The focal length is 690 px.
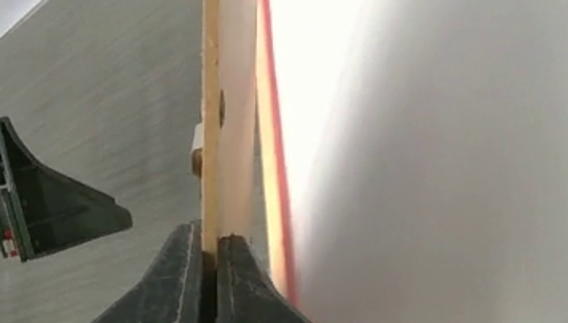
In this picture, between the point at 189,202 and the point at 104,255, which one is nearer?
the point at 189,202

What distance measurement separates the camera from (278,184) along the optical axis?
52.9 centimetres

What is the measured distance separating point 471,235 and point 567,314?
0.07 meters

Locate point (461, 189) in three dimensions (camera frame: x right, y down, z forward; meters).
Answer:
(0.107, 0.017, 0.431)

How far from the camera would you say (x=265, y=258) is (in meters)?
0.53

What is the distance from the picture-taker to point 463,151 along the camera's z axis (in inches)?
17.15

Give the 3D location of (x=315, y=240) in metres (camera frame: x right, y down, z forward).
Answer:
(0.021, 0.057, 0.504)

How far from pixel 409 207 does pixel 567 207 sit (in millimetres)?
101

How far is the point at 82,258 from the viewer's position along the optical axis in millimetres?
727

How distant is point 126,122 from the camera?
2.349 feet

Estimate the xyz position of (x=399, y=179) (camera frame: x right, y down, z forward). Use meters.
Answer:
(0.075, 0.012, 0.465)

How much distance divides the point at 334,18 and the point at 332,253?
0.18 meters

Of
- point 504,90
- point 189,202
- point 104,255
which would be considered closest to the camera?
point 504,90

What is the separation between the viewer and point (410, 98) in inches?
18.55

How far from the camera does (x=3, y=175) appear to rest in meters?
0.47

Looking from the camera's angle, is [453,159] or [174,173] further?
[174,173]

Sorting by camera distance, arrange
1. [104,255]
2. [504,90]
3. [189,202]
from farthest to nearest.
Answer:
[104,255], [189,202], [504,90]

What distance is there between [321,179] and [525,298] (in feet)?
0.57

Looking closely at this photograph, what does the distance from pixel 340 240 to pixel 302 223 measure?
3.9 centimetres

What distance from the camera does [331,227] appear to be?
0.50 metres

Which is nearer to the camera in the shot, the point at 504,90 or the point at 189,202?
the point at 504,90

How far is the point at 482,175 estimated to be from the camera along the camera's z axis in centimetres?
42.3

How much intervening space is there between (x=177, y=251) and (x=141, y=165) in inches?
22.32
